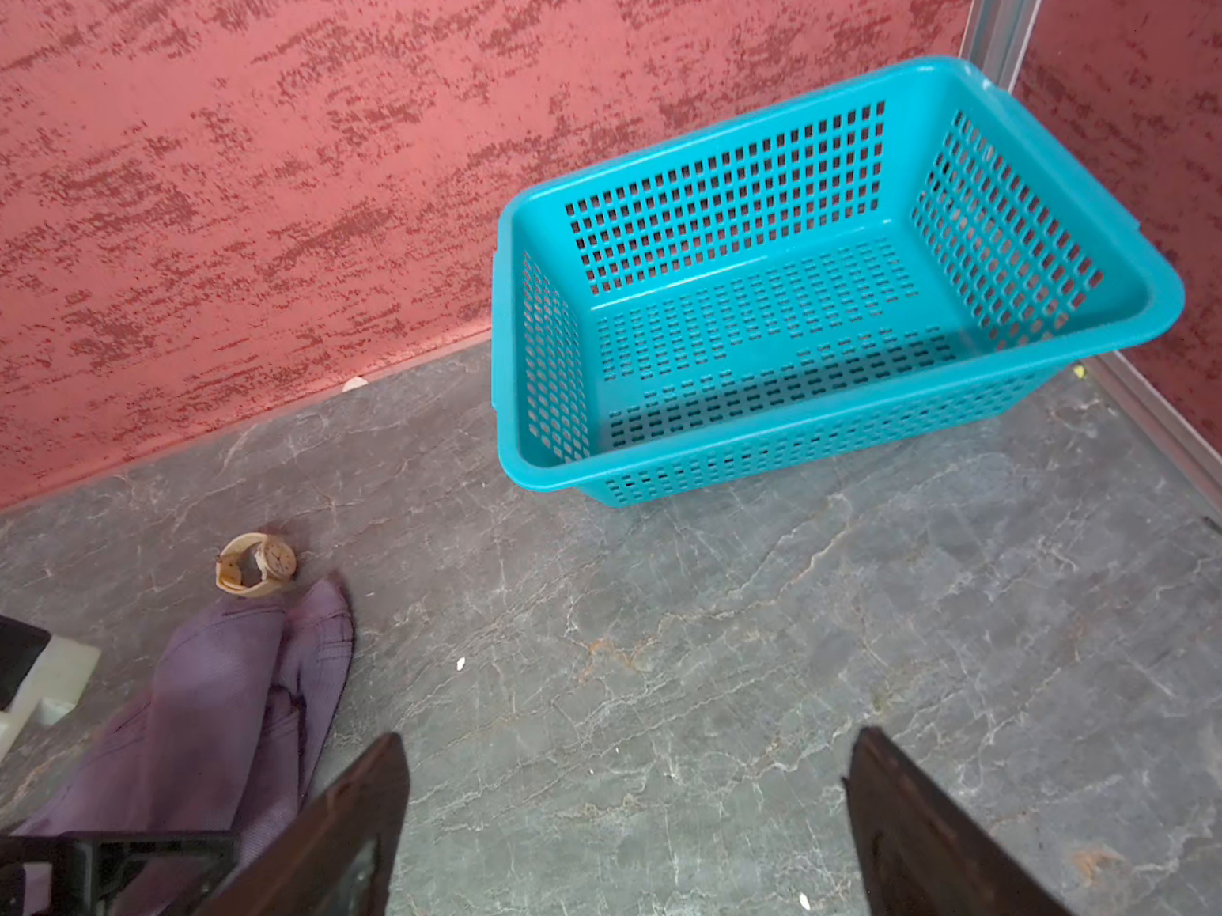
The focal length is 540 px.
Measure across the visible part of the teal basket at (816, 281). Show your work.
Actual span: about 35.7 cm
Edge pixels: (493, 388), (1103, 188)
Span in pixels = sqrt((1103 - 493)^2 + (388 - 188)^2) = 642 px
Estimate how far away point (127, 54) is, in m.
0.32
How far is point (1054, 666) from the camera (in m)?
0.28
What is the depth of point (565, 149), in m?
0.42
